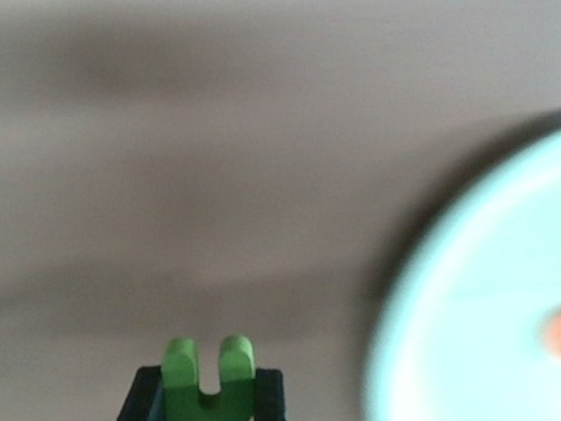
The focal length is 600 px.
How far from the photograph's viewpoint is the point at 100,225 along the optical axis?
20.8 cm

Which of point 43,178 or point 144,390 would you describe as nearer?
point 144,390

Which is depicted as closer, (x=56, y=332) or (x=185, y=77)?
(x=185, y=77)

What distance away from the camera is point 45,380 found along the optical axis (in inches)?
8.84

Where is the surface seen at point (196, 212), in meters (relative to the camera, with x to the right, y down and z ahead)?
(-0.030, 0.000, 0.212)

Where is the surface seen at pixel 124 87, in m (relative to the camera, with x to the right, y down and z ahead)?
(-0.052, -0.041, 0.193)

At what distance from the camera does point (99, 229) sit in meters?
0.208

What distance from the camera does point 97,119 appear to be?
0.640 ft

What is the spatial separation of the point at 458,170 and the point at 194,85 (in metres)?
0.102

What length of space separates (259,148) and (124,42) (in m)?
0.058

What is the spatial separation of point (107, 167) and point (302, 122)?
6.9 cm

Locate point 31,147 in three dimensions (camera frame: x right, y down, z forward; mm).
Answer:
(-83, -21, 194)

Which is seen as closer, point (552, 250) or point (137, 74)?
point (137, 74)

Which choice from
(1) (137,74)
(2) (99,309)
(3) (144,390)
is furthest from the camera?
(2) (99,309)

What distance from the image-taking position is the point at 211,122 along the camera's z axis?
7.95 inches

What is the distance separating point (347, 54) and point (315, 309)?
9.6 centimetres

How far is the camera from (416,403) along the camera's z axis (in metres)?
0.245

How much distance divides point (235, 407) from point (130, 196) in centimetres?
8.6

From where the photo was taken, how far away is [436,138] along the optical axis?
0.218 metres

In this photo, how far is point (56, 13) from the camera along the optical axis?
182 millimetres

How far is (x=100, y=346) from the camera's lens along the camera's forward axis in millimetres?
224

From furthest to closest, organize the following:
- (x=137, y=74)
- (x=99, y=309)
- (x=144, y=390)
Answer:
1. (x=99, y=309)
2. (x=137, y=74)
3. (x=144, y=390)

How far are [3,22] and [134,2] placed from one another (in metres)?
0.041
